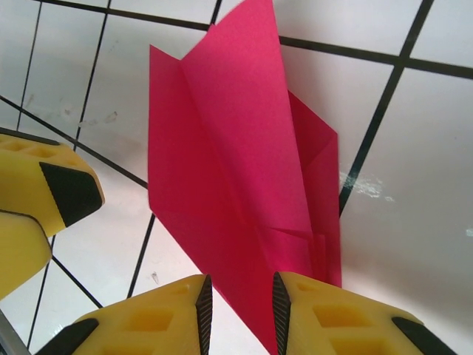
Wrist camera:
Work out where to send the fingers, relative to themselves, to reach the paper plane located at column 236, row 170. I need it in cm. Reply in plain English.
=> Getting the fingertips onto the paper plane located at column 236, row 170 requires moving 0.2 centimetres to the left, 1.5 centimetres up and 5.8 centimetres forward.
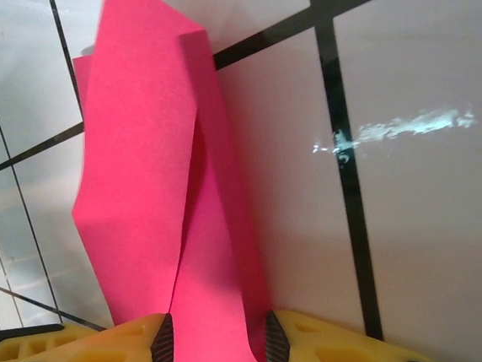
Work out where to send the fingers, relative to themselves, to reach the sheet located at column 141, row 168. I need it in cm. Reply in plain English.
=> Getting the fingertips onto the sheet located at column 141, row 168 requires moving 2.6 centimetres to the left, 3.4 centimetres up and 3.7 centimetres forward.
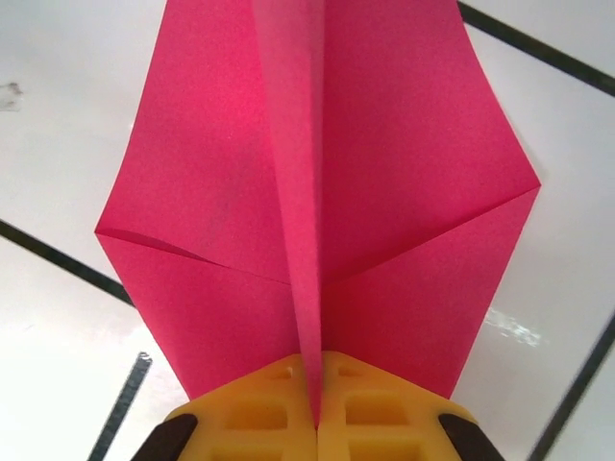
Work out where to send the fingers, relative to themselves, to reach the magenta-red paper located at column 404, row 183. I need it in cm. Reply in plain English.
=> Getting the fingertips onto the magenta-red paper located at column 404, row 183 requires moving 2.1 centimetres to the right, 4.2 centimetres up and 1.9 centimetres forward.
